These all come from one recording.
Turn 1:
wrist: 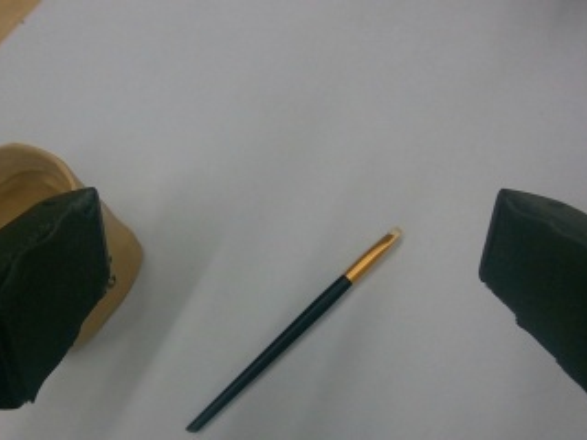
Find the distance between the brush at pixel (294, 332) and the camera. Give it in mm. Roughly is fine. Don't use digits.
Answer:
two hundred four millimetres
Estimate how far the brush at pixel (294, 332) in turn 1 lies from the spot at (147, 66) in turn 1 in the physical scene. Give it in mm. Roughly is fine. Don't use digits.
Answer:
two hundred fifteen millimetres
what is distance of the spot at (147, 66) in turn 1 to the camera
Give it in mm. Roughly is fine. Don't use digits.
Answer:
two hundred eighty-two millimetres
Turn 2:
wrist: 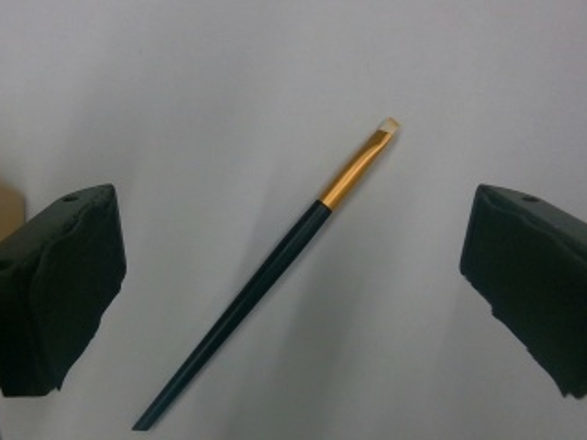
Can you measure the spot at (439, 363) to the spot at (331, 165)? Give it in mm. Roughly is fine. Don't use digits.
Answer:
eighty-three millimetres
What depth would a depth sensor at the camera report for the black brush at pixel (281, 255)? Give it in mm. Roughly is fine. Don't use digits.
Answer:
one hundred forty-nine millimetres
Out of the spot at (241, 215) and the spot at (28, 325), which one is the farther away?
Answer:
the spot at (241, 215)
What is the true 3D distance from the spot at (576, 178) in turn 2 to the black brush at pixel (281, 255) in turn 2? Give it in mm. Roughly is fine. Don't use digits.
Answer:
one hundred thirteen millimetres
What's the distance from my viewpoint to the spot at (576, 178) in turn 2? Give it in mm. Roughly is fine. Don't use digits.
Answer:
one hundred fifty-three millimetres
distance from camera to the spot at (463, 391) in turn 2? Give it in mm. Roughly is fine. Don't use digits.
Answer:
one hundred forty-seven millimetres
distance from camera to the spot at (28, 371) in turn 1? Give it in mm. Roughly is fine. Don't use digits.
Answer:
fifty-eight millimetres
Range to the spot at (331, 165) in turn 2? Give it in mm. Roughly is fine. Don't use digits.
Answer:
one hundred fifty-three millimetres
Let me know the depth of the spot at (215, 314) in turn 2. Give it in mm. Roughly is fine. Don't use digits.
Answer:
one hundred forty-eight millimetres
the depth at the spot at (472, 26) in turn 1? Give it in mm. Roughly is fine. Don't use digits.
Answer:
two hundred eighty-two millimetres
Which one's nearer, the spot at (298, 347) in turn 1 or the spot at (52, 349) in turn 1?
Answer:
the spot at (52, 349) in turn 1
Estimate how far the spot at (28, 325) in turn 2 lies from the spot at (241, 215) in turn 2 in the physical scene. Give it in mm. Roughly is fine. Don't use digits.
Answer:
ninety-six millimetres
